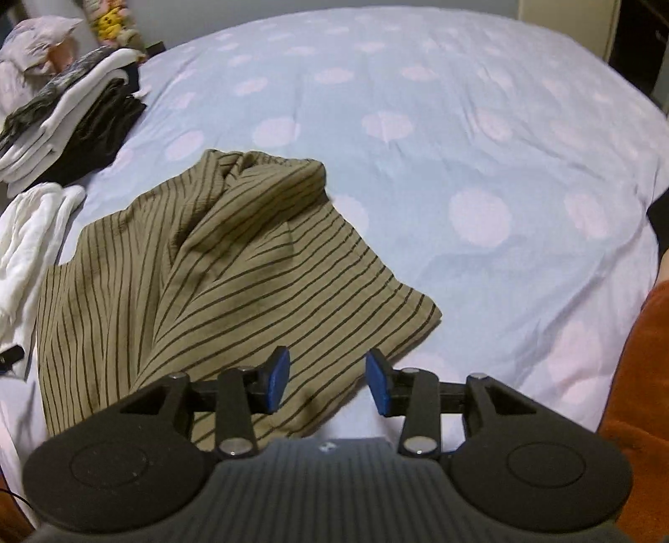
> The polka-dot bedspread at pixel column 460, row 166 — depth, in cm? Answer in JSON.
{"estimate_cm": 31.8}
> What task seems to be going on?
The gripper seems to be folding or handling laundry on a bed.
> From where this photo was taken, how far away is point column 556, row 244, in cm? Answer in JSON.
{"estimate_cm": 25.4}
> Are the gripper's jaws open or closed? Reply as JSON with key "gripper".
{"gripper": "open"}
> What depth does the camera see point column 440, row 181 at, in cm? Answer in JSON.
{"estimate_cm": 31.0}
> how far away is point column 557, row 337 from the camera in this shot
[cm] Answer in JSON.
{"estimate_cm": 21.1}
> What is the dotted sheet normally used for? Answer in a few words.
Covering a bed
